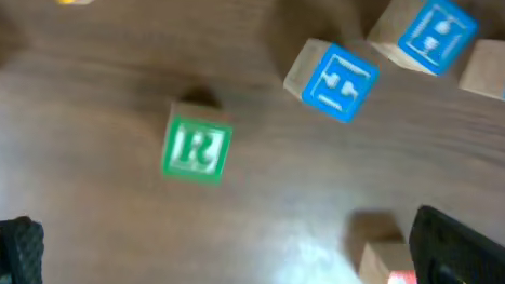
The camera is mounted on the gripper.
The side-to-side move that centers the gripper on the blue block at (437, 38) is 10.7 centimeters right.
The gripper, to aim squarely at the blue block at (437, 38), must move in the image up.
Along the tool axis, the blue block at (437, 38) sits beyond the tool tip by 9.5 centimeters.
